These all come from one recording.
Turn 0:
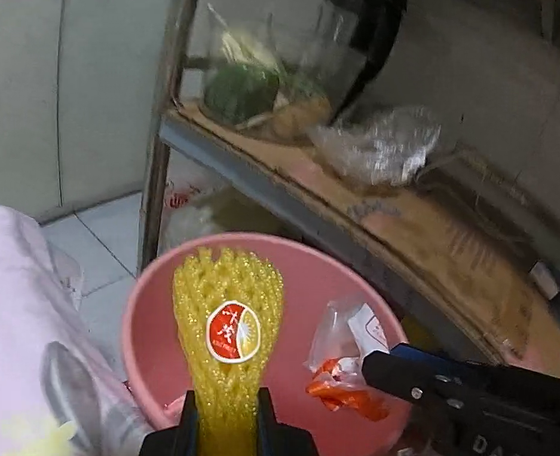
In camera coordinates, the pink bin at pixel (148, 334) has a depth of 0.26 m.
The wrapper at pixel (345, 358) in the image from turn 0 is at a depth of 0.19 m.
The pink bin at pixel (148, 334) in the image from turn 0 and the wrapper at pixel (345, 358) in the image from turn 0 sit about 0.16 m from each other.
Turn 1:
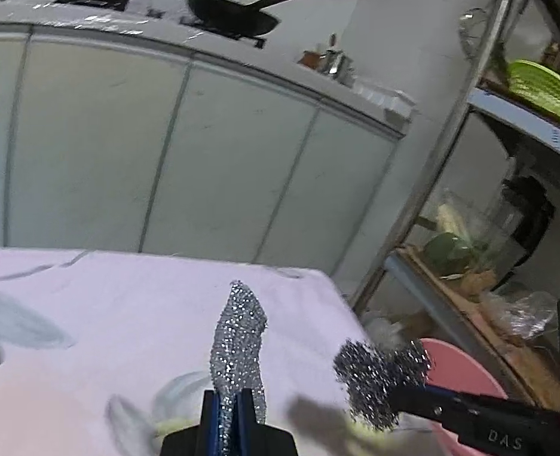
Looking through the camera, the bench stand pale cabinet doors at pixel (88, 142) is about 0.81 m away.
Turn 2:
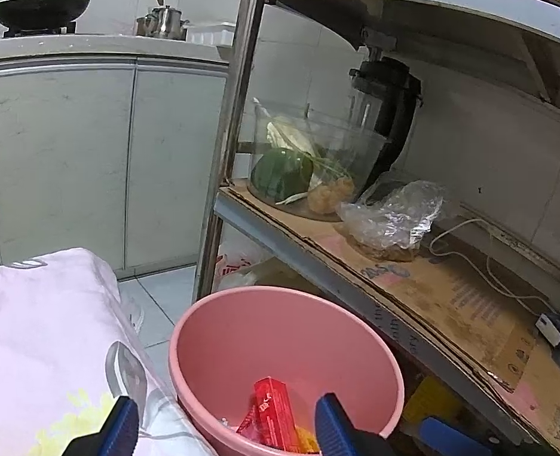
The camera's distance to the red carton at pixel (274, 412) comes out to 0.40 m.
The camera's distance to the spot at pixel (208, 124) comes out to 1.12 m.
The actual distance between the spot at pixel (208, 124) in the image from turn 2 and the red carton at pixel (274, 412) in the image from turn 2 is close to 0.93 m.
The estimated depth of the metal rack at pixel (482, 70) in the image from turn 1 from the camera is 0.63 m.
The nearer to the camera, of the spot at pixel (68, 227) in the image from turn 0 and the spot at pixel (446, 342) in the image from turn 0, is the spot at pixel (446, 342) in the image from turn 0.
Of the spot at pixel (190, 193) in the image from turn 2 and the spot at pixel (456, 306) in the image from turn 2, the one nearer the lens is the spot at pixel (456, 306) in the image from turn 2.
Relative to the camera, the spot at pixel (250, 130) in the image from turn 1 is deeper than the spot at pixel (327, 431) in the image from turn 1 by 0.72 m.
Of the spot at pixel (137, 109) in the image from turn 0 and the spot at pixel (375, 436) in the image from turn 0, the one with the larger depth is the spot at pixel (137, 109) in the image from turn 0.
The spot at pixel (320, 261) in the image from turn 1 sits 1.42 m from the camera.
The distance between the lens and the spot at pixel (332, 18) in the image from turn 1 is 1.51 m.
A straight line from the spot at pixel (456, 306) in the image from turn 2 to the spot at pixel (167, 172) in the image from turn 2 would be 0.92 m long.
